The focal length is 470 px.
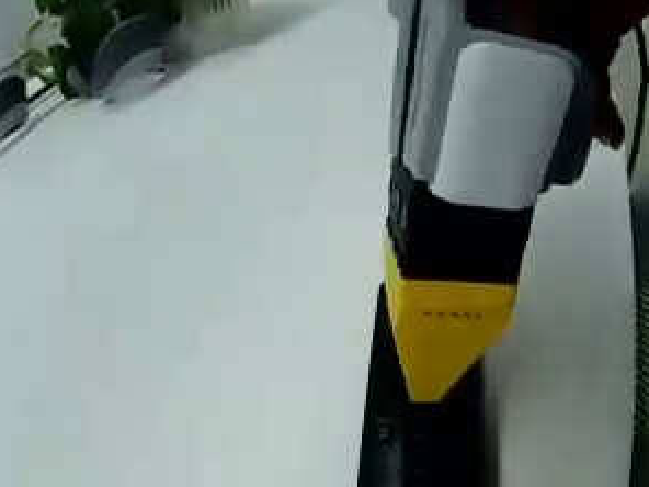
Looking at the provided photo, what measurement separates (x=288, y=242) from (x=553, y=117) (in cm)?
16.1

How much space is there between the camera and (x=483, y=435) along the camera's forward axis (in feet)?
0.431

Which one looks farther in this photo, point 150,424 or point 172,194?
point 172,194

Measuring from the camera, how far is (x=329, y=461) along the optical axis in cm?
13.7

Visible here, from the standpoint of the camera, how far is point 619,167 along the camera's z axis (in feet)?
0.771

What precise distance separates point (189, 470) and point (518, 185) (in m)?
0.137

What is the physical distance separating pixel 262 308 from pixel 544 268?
0.398 ft

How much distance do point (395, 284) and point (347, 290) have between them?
0.285ft

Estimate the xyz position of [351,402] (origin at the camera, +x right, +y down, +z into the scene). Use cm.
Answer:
(0.9, 5.4, 15.2)

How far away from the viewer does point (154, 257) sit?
23.6 centimetres

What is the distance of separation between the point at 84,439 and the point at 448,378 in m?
0.147

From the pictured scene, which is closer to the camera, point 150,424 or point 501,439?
point 501,439

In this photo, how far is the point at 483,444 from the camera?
0.129 m

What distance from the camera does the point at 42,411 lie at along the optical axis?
6.97 inches

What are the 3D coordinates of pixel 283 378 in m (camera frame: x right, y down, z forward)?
(-0.016, 0.048, 0.164)

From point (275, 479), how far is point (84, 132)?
422 mm

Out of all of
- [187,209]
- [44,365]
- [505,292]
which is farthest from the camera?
[187,209]

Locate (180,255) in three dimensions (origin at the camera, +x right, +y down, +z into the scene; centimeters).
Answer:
(-7.4, 0.3, 23.1)

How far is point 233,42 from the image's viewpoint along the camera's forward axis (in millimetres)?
539

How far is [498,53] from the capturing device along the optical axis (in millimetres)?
67

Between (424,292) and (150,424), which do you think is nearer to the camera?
(424,292)

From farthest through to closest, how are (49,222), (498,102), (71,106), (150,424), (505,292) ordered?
(71,106), (49,222), (150,424), (505,292), (498,102)

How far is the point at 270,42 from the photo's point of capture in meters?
0.504
